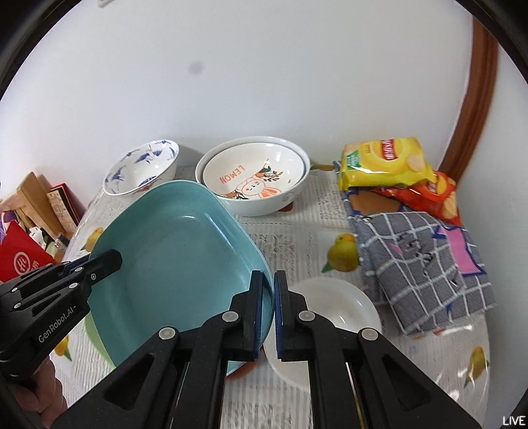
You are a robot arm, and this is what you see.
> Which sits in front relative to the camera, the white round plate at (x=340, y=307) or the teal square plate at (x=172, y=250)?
When the white round plate at (x=340, y=307) and the teal square plate at (x=172, y=250) are compared by distance to the camera, the closer is the teal square plate.
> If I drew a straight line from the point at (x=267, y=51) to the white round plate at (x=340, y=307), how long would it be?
The distance from the point at (x=267, y=51) to the white round plate at (x=340, y=307) is 16.7 inches.
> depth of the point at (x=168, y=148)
The camera depth at the point at (x=168, y=148) is 15.2 inches.
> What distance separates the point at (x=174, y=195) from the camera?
The camera sees the point at (x=174, y=195) at a depth of 5.8 inches.
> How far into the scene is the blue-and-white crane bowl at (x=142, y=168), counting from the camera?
The z-distance from the camera to the blue-and-white crane bowl at (x=142, y=168) is 15.8 inches.
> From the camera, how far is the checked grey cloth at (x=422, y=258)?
Seen from the camera, the checked grey cloth at (x=422, y=258) lies at a depth of 9.5 inches.
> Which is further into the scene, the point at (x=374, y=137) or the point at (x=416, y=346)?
Looking at the point at (x=374, y=137) and the point at (x=416, y=346), the one further back is the point at (x=374, y=137).
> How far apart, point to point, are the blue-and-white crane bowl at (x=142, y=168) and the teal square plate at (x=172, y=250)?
The direct distance between the blue-and-white crane bowl at (x=142, y=168) and the teal square plate at (x=172, y=250) works out to 14.6 inches.
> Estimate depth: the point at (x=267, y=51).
The depth of the point at (x=267, y=51) is 10.6 inches.
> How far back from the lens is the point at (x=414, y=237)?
Seen from the camera, the point at (x=414, y=237) lies at a depth of 9.9 inches.
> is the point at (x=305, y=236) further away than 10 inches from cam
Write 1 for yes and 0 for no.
1
